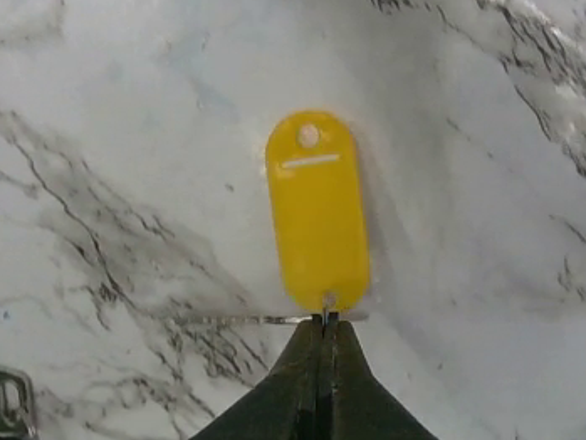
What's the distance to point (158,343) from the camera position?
19.3 cm
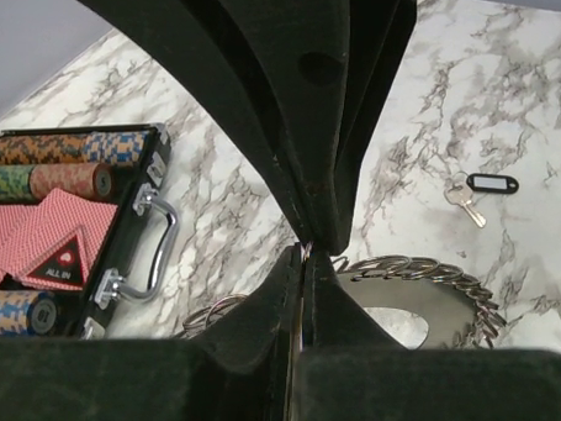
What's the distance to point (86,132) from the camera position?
53.1 cm
